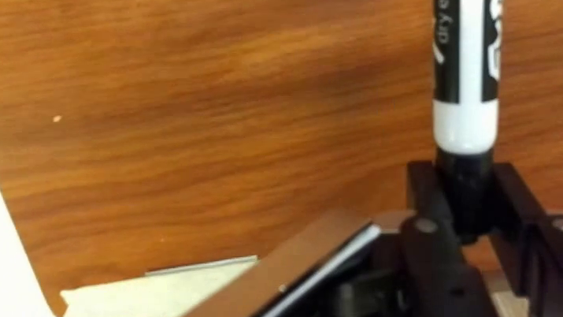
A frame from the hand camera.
Q: I need the actual distance from the spot at (289, 111) to the spot at (326, 40), not the on-screen one. I need it in millimetres. Roughly is fine.
A: Approximately 30 millimetres.
Q: I need the actual distance from the black dry-erase marker at (468, 8) to the spot at (276, 131), not the on-screen one. I need it in millimetres. Roughly is fine.
A: Approximately 106 millimetres.
Q: I need the actual distance from the spot at (263, 34) to the spot at (235, 26), not the on-screen one. I need it in millimetres. Roughly is fine.
A: Approximately 10 millimetres.
Q: I need the actual distance from the spot at (426, 248) to the spot at (64, 77), not the on-screen one. I need it in millimetres. Roughly is fine.
A: Approximately 161 millimetres.
Q: Out of the black dry-erase marker at (468, 8) and the spot at (64, 77), which is closer in?
A: The black dry-erase marker at (468, 8).
Q: Which is further into the scene, the spot at (263, 34) or the spot at (426, 248)?
A: The spot at (263, 34).
Q: Estimate depth: the spot at (235, 26). I need it in millimetres. Roughly is fine.
A: Approximately 208 millimetres.
Q: What's the depth of the spot at (276, 131) in this frame? I need it in millimetres. Roughly is fine.
A: Approximately 222 millimetres.
